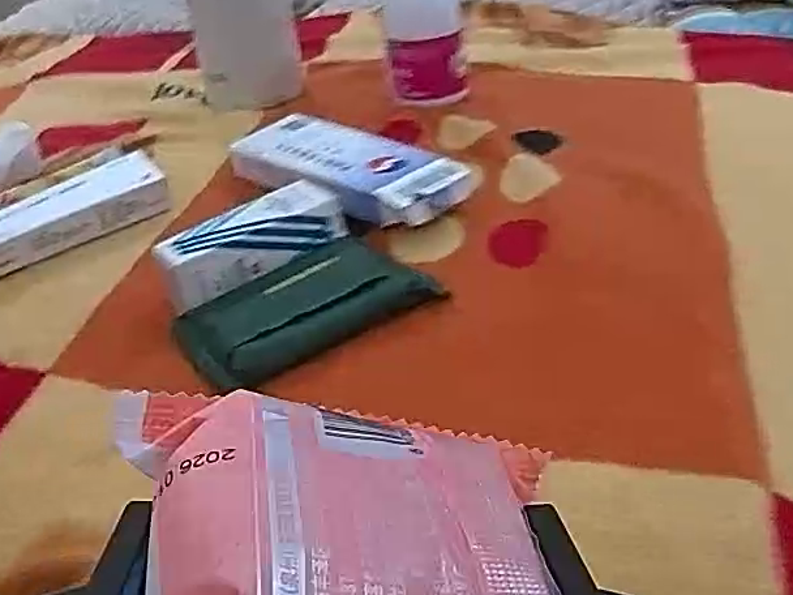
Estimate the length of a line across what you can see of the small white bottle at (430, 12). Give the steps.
Real size ~ 4.8 cm
Endpoints: (379, 21), (461, 8)
Apparent size = sqrt((461 - 379)**2 + (21 - 8)**2) = 83 px
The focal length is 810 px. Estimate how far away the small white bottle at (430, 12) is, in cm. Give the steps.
Depth = focal length * real size / apparent size = 810 * 4.8 / 83 = 46.8 cm
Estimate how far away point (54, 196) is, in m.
0.389
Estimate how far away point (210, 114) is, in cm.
50.1
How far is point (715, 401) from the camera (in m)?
0.224
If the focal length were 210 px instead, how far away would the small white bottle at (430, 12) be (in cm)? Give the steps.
Depth = focal length * real size / apparent size = 210 * 4.8 / 83 = 12.1 cm
